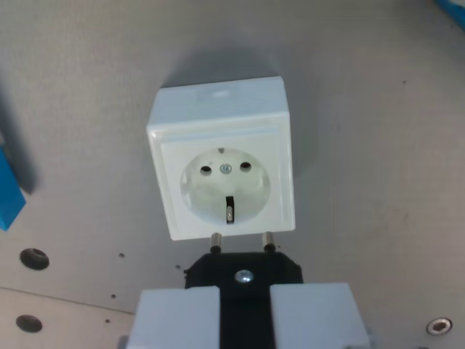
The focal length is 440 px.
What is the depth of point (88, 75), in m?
0.22
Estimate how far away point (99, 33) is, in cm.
20.8
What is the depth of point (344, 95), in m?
0.23
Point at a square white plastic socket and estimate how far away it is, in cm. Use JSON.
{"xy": [220, 134], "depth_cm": 18.2}
